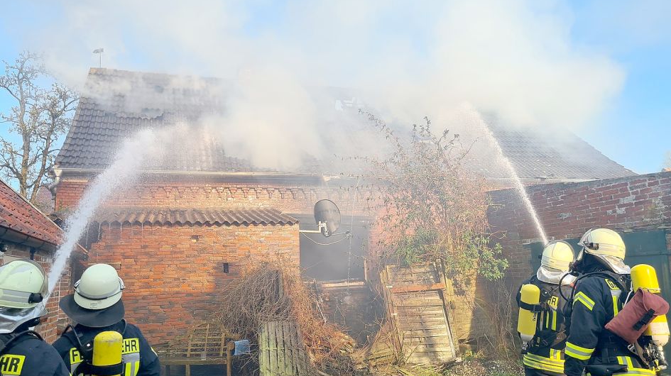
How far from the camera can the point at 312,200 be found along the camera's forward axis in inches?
519

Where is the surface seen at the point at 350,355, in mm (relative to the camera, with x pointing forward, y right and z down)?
(8215, 268, 3009)

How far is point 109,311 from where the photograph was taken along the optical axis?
2840 mm

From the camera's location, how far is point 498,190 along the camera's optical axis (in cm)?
1000

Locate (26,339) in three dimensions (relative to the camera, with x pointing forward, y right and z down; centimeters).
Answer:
(226, -152, 74)

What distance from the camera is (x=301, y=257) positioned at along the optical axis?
12899 millimetres

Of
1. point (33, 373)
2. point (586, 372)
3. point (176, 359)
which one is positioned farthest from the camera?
point (176, 359)

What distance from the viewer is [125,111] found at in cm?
1426

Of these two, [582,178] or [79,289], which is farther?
[582,178]

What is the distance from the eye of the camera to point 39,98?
59.8 feet

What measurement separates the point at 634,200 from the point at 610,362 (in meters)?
4.83

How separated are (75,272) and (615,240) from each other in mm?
9532

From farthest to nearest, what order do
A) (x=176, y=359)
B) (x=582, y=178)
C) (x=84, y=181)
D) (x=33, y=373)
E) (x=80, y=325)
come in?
1. (x=582, y=178)
2. (x=84, y=181)
3. (x=176, y=359)
4. (x=80, y=325)
5. (x=33, y=373)

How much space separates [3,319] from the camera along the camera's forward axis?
2.28m

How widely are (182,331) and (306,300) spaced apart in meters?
2.73

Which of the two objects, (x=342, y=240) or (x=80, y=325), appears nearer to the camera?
(x=80, y=325)

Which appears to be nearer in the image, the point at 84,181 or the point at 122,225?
the point at 122,225

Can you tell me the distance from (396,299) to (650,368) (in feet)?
19.4

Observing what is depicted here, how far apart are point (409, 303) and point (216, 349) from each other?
372 centimetres

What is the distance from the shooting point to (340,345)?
8521mm

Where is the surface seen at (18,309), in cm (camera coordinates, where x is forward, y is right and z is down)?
(234, -161, 62)

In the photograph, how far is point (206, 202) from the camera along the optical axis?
12.4 metres

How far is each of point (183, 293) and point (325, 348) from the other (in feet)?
11.2
